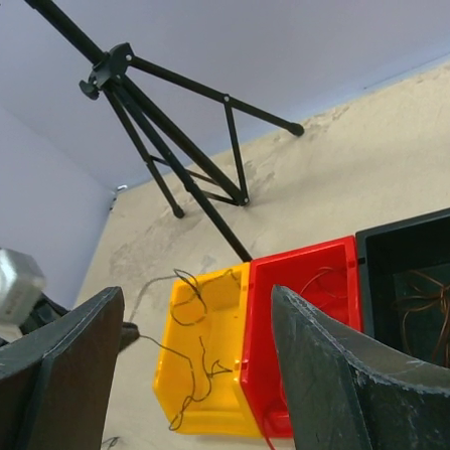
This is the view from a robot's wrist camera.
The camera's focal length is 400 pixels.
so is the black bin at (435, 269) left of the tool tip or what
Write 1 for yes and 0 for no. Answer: 0
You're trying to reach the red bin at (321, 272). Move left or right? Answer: Right, I think.
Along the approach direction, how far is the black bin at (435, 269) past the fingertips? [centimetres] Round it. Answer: I'd say 15 centimetres.
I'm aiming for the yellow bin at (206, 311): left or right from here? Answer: Pretty sure it's right.
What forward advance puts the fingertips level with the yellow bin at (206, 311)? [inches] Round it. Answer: Close to 8 inches.
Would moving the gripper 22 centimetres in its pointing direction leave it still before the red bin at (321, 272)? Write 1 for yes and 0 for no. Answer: 0
